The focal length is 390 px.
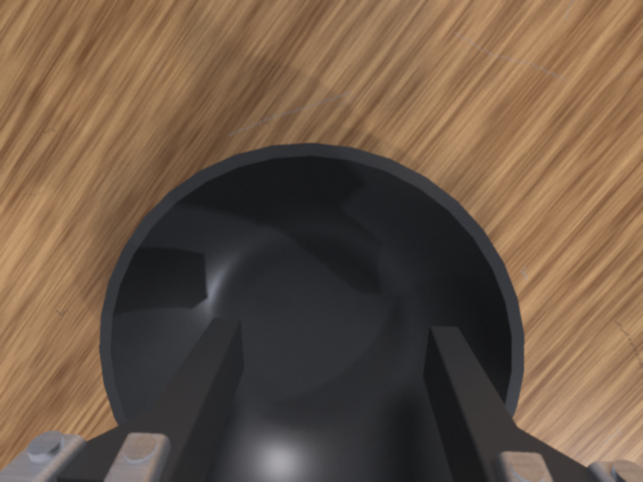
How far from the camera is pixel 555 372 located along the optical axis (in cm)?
12.4

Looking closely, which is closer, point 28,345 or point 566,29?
point 566,29

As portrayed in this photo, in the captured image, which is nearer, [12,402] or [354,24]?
[354,24]

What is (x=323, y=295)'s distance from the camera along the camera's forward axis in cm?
12.0

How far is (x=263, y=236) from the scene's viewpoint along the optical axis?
116mm

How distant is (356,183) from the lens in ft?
0.326

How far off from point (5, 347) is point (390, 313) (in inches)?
5.11

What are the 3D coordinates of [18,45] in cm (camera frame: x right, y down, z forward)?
(-9.3, -6.0, 11.9)

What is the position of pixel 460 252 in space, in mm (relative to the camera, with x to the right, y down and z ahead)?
(35, 3, 98)

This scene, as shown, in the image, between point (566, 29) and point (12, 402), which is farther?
point (12, 402)

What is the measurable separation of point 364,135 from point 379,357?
6.9 centimetres

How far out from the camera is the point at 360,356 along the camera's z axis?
4.81 inches

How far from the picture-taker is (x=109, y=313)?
9.8cm

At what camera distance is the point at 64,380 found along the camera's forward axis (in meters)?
0.132

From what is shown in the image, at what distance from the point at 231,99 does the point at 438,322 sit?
0.298ft

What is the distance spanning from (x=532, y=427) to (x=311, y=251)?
0.304 feet

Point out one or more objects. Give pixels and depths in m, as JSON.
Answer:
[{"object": "bowl", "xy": [312, 311], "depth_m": 0.121}]

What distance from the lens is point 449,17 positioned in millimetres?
112
